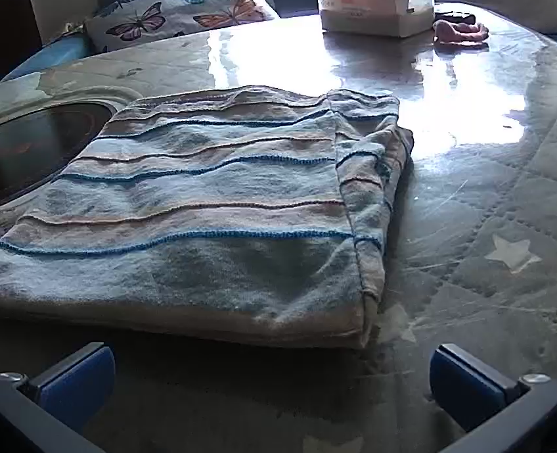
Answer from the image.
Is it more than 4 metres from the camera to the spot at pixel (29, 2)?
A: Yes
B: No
B
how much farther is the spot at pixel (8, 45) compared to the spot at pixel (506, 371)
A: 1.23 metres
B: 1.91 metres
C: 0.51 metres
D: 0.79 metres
B
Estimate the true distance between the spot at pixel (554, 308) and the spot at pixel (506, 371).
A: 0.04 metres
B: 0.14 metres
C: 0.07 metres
A
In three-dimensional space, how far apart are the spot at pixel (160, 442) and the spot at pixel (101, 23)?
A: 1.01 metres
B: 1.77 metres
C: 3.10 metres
B
